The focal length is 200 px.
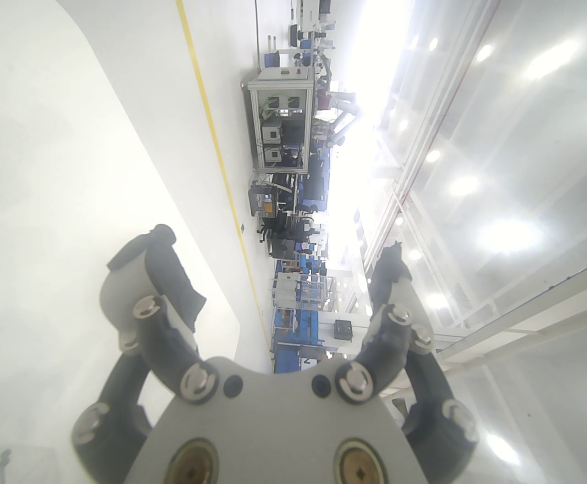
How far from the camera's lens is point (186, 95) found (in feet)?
4.910

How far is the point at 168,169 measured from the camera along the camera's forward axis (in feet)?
4.548

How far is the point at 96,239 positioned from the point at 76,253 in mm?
30

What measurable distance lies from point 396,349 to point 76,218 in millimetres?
360

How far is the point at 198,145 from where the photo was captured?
1.704m

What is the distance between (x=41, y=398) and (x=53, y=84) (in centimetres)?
35.4

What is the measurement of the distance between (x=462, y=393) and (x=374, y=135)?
7.345 metres

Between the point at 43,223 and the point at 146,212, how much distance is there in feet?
0.500

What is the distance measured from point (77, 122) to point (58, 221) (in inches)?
5.13

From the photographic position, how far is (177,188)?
4.942ft

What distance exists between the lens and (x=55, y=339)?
0.235 metres

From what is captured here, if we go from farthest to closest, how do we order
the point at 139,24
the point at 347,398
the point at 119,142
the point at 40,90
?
the point at 139,24
the point at 119,142
the point at 40,90
the point at 347,398

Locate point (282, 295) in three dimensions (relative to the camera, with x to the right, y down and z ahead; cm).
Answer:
(1.4, 157.8, 585.3)

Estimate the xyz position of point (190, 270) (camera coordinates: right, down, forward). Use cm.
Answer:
(-23.1, 7.6, 51.4)

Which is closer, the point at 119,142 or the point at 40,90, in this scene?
the point at 40,90

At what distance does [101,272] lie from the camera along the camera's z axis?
29.1 cm

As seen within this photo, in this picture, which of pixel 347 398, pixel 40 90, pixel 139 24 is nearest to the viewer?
pixel 347 398

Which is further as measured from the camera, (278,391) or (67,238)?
(67,238)

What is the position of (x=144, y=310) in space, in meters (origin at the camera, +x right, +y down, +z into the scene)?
(-0.053, 0.027, 0.079)

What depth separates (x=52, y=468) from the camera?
0.744ft

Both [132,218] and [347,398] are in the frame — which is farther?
[132,218]

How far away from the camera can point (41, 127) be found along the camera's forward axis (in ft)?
0.739

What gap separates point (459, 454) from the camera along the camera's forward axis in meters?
0.061
